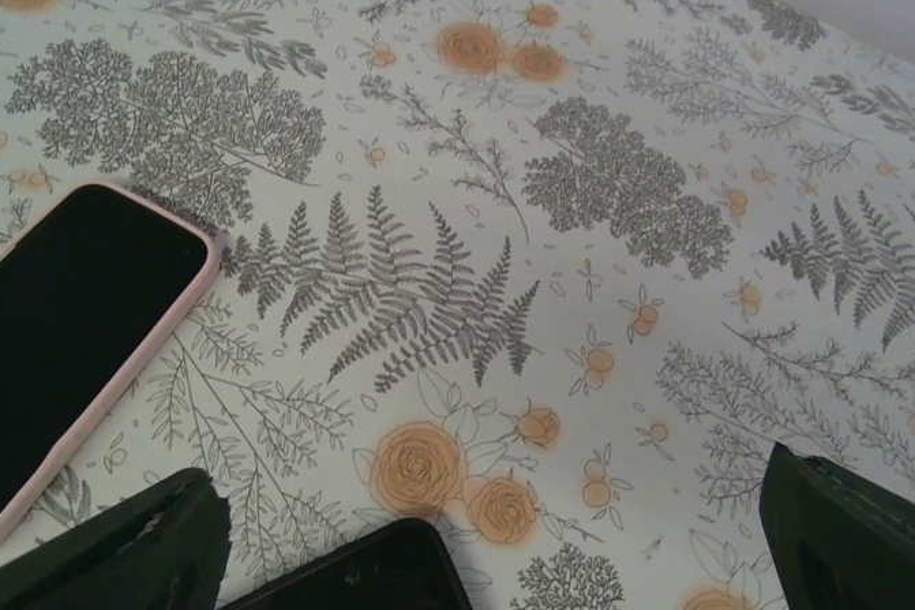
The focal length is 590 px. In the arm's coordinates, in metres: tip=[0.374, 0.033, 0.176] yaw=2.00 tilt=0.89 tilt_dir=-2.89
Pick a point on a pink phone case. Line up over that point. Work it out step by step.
Pink phone case: at (81, 429)
Spot straight below the gripper: (430, 530)
Offset right in the picture ~ -0.139 m
Offset up in the picture ~ 0.036 m
Picture right, in the arm's axes = (cos(yaw), sin(yaw)) = (cos(2.00), sin(2.00)) = (-0.416, 0.909)
Picture up, in the arm's axes = (-sin(yaw), cos(yaw)) = (-0.909, -0.416)
Move = offset right * picture right + offset up * picture up = -0.139 * (-0.416, 0.909) + 0.036 * (-0.909, -0.416) = (0.025, -0.141) m
New position = tip + move = (0.374, 0.033) + (0.025, -0.141) = (0.399, -0.108) m
Length of the move = sqrt(0.025**2 + (-0.141)**2) = 0.143 m
Lined up before moving (within 0.02 m)? 0.143 >= 0.02, so no
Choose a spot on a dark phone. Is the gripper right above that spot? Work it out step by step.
Dark phone: at (21, 356)
Spot straight below the gripper: (430, 530)
Offset right in the picture ~ -0.167 m
Offset up in the picture ~ 0.062 m
Picture right, in the arm's axes = (cos(yaw), sin(yaw)) = (cos(2.00), sin(2.00)) = (-0.416, 0.909)
Picture up, in the arm's axes = (-sin(yaw), cos(yaw)) = (-0.909, -0.416)
Move = offset right * picture right + offset up * picture up = -0.167 * (-0.416, 0.909) + 0.062 * (-0.909, -0.416) = (0.013, -0.178) m
New position = tip + move = (0.374, 0.033) + (0.013, -0.178) = (0.387, -0.145) m
Length of the move = sqrt(0.013**2 + (-0.178)**2) = 0.178 m
Lined up (within 0.02 m)? 0.178 >= 0.02, so no
